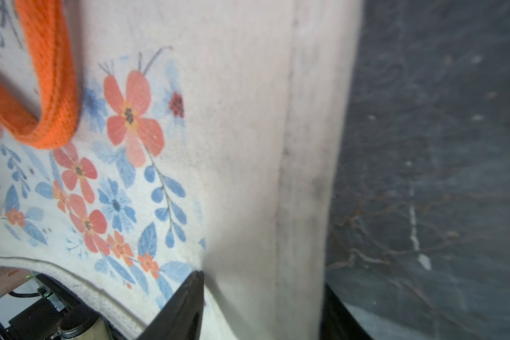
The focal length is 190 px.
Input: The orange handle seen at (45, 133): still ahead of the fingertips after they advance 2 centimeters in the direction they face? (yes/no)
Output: yes
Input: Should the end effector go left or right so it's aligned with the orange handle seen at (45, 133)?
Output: left
